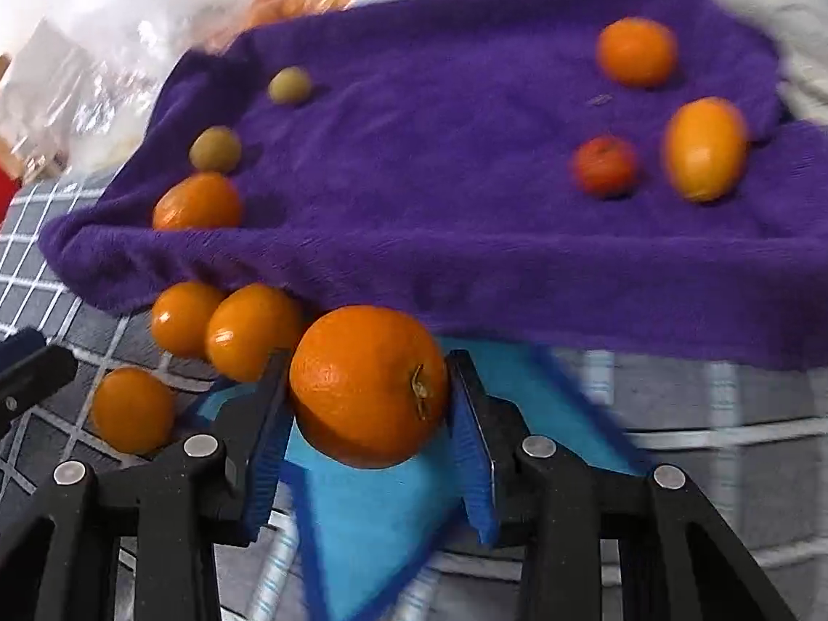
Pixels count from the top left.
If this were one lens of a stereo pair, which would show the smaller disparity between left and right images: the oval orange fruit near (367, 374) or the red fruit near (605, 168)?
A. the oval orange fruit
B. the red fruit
B

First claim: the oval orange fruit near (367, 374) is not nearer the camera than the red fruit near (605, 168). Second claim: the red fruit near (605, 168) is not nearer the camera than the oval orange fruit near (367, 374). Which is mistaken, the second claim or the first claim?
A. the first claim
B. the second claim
A

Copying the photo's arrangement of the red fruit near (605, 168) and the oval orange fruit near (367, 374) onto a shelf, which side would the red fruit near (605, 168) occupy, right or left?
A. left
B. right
B

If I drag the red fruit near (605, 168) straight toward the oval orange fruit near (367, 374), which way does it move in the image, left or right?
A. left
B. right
A

